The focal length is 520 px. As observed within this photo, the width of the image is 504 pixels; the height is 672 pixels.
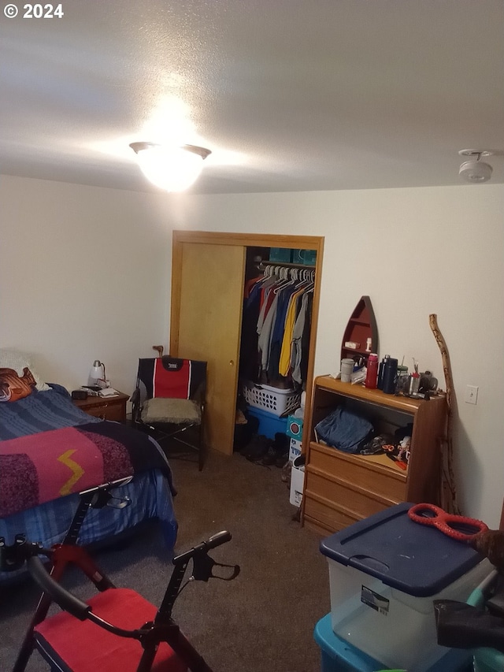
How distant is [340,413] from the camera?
11.5ft

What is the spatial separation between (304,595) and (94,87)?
2576mm

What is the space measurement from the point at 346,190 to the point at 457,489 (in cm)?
206

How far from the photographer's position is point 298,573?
2.99 m

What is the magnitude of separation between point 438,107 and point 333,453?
7.59ft

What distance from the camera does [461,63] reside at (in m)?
1.13

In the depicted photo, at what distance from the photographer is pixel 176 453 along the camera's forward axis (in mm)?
4539

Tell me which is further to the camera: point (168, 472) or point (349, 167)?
point (168, 472)

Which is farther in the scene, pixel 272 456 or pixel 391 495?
pixel 272 456

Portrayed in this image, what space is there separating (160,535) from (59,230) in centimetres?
259

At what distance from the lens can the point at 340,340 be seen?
3.71m

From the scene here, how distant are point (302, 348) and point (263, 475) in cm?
108

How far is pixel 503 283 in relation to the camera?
2908mm

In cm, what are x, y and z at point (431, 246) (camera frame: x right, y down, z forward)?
(109, -54, 320)

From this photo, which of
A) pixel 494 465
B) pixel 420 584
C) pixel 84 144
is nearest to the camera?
pixel 420 584

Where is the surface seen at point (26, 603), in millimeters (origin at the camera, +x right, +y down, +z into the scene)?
(-1119, 1324, 2596)

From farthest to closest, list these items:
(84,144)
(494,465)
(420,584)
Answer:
(494,465) > (84,144) > (420,584)

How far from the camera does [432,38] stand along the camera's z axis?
3.34 feet

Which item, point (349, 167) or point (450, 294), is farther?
point (450, 294)

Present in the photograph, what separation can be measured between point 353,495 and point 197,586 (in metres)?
1.08

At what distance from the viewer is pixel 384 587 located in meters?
1.37

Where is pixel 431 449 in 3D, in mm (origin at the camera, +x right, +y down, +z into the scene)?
(1069, 674, 3109)

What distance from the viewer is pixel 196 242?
15.7 ft
